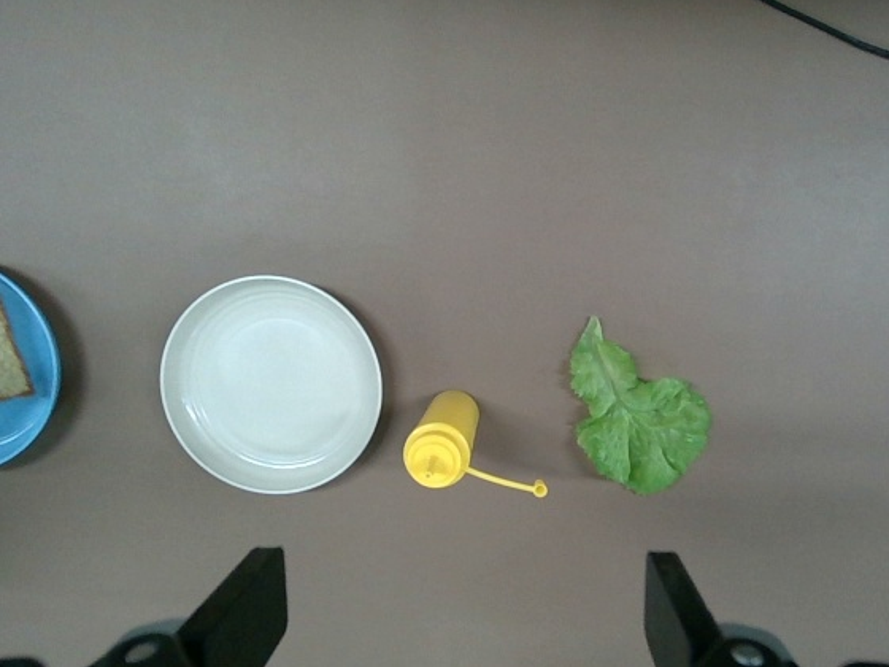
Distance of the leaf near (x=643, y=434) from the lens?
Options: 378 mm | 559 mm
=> 559 mm
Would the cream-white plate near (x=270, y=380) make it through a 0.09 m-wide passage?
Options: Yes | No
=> No
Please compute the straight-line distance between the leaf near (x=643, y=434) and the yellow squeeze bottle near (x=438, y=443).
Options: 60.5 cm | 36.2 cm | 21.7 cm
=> 21.7 cm
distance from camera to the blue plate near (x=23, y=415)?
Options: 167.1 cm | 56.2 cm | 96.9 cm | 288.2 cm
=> 56.2 cm
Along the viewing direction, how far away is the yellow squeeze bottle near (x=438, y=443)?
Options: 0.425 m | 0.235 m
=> 0.425 m
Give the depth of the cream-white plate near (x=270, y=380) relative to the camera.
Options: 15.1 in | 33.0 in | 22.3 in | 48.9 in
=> 22.3 in
